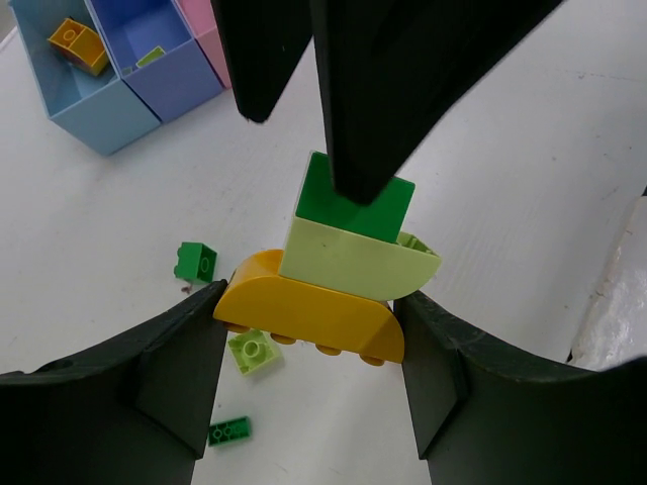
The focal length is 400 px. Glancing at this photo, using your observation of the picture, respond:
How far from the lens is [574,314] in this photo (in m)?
0.305

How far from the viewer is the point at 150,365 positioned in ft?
0.270

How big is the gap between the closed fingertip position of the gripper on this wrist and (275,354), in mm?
176

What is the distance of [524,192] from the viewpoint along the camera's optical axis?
1.108 feet

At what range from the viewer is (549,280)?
315 mm

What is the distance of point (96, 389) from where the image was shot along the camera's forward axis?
0.064m

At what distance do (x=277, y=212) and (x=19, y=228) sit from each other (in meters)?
0.275

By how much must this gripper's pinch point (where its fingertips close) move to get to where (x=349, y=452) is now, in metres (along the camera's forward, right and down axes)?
(0.151, 0.023, 0.140)

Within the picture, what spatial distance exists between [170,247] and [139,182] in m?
0.083

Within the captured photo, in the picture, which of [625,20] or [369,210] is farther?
[625,20]

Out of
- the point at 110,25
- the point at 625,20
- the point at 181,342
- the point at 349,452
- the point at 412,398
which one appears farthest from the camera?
the point at 110,25

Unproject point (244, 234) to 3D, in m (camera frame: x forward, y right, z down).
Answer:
(0.365, -0.076, -0.012)

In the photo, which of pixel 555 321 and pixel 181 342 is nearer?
pixel 181 342

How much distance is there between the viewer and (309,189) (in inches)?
4.47

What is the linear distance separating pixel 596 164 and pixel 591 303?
0.399 ft

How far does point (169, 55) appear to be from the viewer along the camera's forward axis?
1.140ft

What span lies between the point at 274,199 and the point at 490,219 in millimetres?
193

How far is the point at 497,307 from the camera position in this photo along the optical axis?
315mm

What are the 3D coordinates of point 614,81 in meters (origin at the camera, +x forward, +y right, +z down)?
(0.354, 0.260, -0.151)

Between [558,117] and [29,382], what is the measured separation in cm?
41.3

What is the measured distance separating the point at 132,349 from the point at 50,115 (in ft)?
1.177

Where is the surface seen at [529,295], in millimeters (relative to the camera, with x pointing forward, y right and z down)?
(314, 162, 38)

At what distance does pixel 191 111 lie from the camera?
41.5 cm

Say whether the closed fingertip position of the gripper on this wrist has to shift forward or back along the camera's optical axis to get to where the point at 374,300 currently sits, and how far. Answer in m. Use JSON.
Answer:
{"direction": "back", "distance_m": 0.024}

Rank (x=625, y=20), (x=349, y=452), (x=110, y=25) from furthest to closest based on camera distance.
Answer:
(x=110, y=25) → (x=625, y=20) → (x=349, y=452)

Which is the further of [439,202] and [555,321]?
[439,202]

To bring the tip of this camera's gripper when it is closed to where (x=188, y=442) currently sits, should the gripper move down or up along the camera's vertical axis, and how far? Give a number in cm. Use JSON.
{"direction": "down", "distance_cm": 3.5}
